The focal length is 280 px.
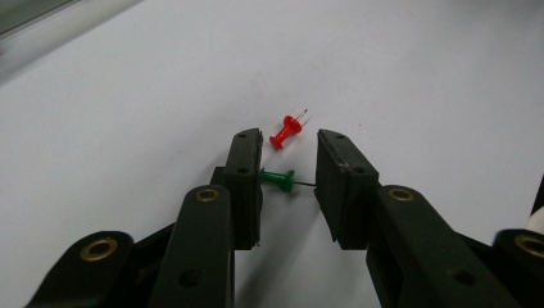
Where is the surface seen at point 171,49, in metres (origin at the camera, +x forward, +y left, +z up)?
(0.136, 0.050, 0.052)

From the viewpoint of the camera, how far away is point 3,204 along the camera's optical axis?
0.320 feet

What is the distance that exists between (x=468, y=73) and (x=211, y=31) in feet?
0.47

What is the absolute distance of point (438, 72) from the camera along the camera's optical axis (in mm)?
152

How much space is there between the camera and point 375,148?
12.6cm

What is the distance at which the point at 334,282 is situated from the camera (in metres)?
0.10

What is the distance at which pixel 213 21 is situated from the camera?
14.8 centimetres

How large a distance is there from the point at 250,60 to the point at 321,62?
0.120ft

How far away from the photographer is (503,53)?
0.541 feet

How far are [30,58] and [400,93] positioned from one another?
17.6 cm

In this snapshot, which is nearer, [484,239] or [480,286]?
[480,286]

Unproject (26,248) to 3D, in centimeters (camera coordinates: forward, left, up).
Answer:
(9.3, 8.2, -3.2)

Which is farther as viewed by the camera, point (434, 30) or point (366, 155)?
point (434, 30)

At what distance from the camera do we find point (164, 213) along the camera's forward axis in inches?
4.05

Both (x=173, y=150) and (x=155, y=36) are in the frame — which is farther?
(x=155, y=36)

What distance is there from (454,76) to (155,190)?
0.16 m

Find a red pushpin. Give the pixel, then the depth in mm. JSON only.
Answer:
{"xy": [286, 131], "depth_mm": 117}

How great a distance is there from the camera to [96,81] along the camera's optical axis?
12.4cm
